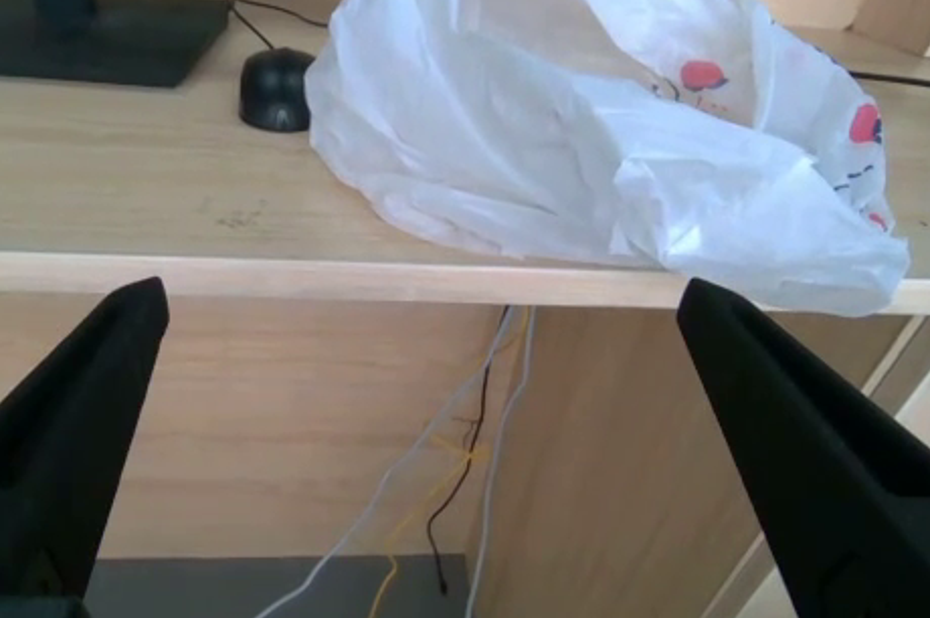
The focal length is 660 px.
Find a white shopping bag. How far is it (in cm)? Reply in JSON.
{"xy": [603, 114], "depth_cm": 19.8}
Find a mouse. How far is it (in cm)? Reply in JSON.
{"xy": [273, 87], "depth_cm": 35.8}
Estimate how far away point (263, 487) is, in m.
0.975
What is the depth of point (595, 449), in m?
0.625
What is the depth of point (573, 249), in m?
0.260
